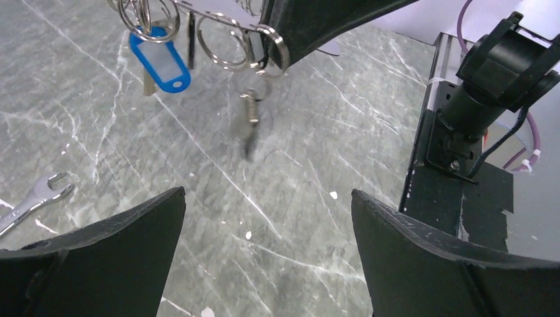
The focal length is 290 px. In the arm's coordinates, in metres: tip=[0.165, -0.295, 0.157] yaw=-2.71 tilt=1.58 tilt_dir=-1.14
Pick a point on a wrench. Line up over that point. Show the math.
Wrench: at (43, 195)
Where the gripper would land: (253, 279)
Error right in the picture ≈ -0.211 m
Error up in the picture ≈ 0.066 m
Picture right, in the arm's axes = (cos(yaw), sin(yaw)) = (cos(-2.71), sin(-2.71)) = (-0.908, -0.418)
Picture up, in the arm's axes = (-sin(yaw), cos(yaw)) = (0.418, -0.908)
Move = error right × picture right + error up × picture up = -0.211 × (-0.908, -0.418) + 0.066 × (0.418, -0.908) = (0.219, 0.028) m
New position = tip + move = (0.165, -0.295) + (0.219, 0.028) = (0.384, -0.267) m
Length of the move = √(0.219² + 0.028²) = 0.221 m
Already lined up (within 0.02 m)? 0.221 ≥ 0.02, so no
